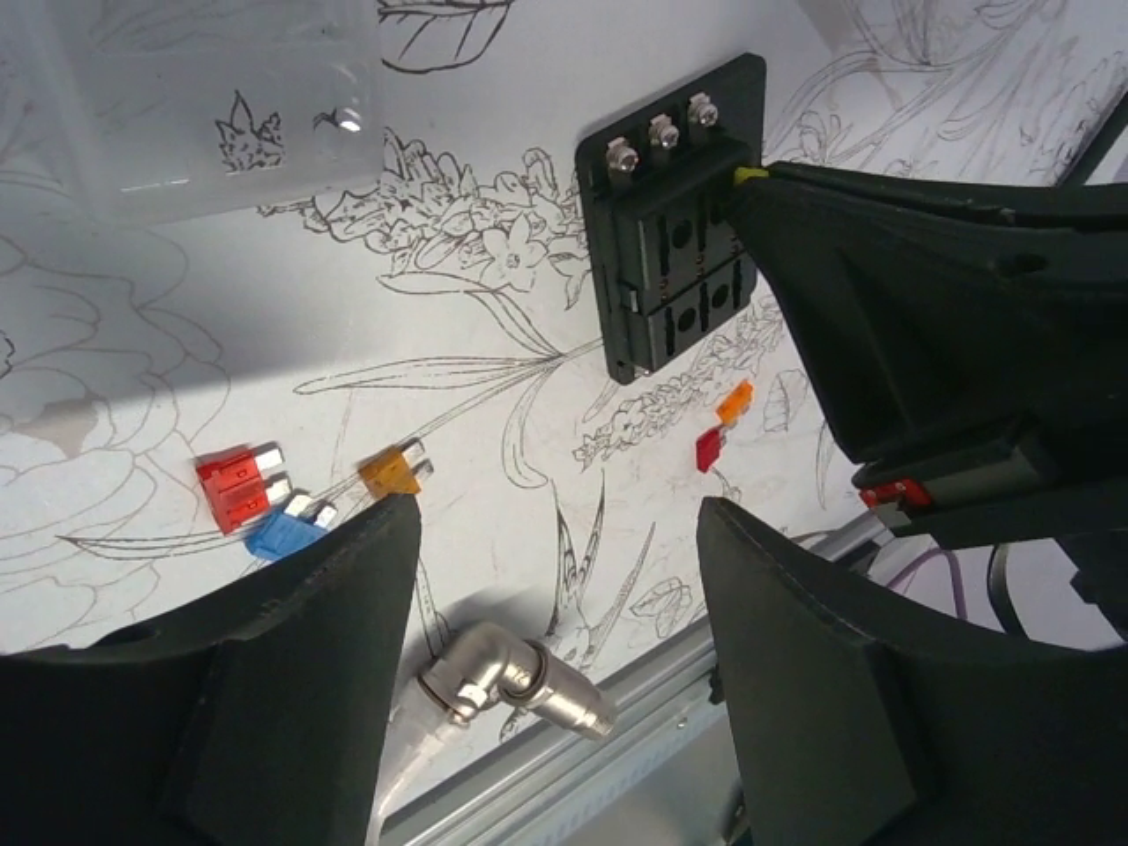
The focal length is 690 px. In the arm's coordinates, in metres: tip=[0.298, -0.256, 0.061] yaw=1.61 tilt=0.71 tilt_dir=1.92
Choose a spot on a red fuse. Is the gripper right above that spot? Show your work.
Red fuse: at (237, 492)
Going straight down, the gripper lands at: (407, 392)
Gap right in the image ~ -0.047 m
Gap up in the image ~ -0.006 m
Image right, in the arm's axes = (cos(yaw), sin(yaw)) = (cos(1.61), sin(1.61)) = (-0.039, 0.999)
Image up, in the arm's axes = (-sin(yaw), cos(yaw)) = (-0.999, -0.039)
Move = gap right * image right + gap up * image up = -0.047 * (-0.039, 0.999) + (-0.006) * (-0.999, -0.039) = (0.008, -0.047) m
Goal = tip + move = (0.298, -0.256) + (0.008, -0.047) = (0.306, -0.303) m
Distance to move = sqrt(0.008**2 + (-0.047)**2) = 0.048 m
Lined up (within 0.02 m)? 0.048 >= 0.02, so no
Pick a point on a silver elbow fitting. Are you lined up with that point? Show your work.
Silver elbow fitting: at (487, 668)
Going straight down, the gripper lands at: (407, 392)
Gap right in the image ~ 0.003 m
Gap up in the image ~ -0.113 m
Image right, in the arm's axes = (cos(yaw), sin(yaw)) = (cos(1.61), sin(1.61)) = (-0.039, 0.999)
Image up, in the arm's axes = (-sin(yaw), cos(yaw)) = (-0.999, -0.039)
Move = gap right * image right + gap up * image up = 0.003 * (-0.039, 0.999) + (-0.113) * (-0.999, -0.039) = (0.113, 0.007) m
Goal = tip + move = (0.298, -0.256) + (0.113, 0.007) = (0.411, -0.249) m
Distance to move = sqrt(0.113**2 + 0.007**2) = 0.113 m
Lined up (within 0.02 m)? 0.113 >= 0.02, so no
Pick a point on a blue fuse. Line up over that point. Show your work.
Blue fuse: at (288, 529)
Going straight down, the gripper lands at: (407, 392)
Gap right in the image ~ -0.040 m
Gap up in the image ~ -0.024 m
Image right, in the arm's axes = (cos(yaw), sin(yaw)) = (cos(1.61), sin(1.61)) = (-0.039, 0.999)
Image up, in the arm's axes = (-sin(yaw), cos(yaw)) = (-0.999, -0.039)
Move = gap right * image right + gap up * image up = -0.040 * (-0.039, 0.999) + (-0.024) * (-0.999, -0.039) = (0.026, -0.039) m
Goal = tip + move = (0.298, -0.256) + (0.026, -0.039) = (0.324, -0.295) m
Distance to move = sqrt(0.026**2 + (-0.039)**2) = 0.047 m
Lined up already (within 0.02 m)? 0.047 >= 0.02, so no
